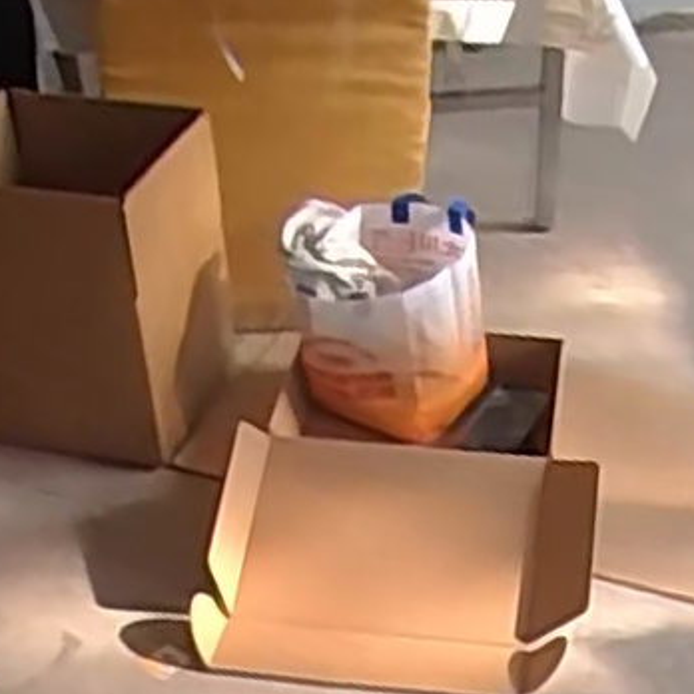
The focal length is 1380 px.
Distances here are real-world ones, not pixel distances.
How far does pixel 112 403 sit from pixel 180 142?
0.356 metres

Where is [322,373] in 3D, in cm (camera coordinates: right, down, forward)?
(-3.3, 3.7, 186.1)

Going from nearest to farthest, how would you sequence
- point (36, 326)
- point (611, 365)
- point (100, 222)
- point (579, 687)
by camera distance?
point (579, 687) → point (100, 222) → point (36, 326) → point (611, 365)

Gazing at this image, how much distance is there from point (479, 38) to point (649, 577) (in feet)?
3.079

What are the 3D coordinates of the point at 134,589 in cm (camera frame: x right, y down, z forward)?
(-25.9, 29.6, 167.6)

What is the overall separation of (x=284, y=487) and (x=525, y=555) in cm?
33.3

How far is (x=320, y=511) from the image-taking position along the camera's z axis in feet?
5.761

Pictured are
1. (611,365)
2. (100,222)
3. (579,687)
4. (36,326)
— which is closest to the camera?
(579,687)

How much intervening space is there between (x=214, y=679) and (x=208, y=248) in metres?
0.660

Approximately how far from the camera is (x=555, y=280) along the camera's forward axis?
2.280m

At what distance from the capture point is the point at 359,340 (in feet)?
5.920

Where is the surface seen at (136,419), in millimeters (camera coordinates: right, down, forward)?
(-282, 99, 1865)

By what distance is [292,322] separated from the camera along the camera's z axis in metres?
2.138

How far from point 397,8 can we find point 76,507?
2.726 ft

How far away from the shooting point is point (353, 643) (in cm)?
164.4

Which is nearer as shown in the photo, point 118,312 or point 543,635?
point 543,635

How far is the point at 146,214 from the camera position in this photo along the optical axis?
1.820 meters

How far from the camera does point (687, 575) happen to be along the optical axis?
5.359ft

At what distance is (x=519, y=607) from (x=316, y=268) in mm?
513

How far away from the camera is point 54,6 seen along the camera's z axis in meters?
2.006

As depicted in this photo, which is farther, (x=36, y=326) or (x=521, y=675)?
(x=36, y=326)

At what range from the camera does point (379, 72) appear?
6.656 feet

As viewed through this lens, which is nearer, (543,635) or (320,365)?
(543,635)
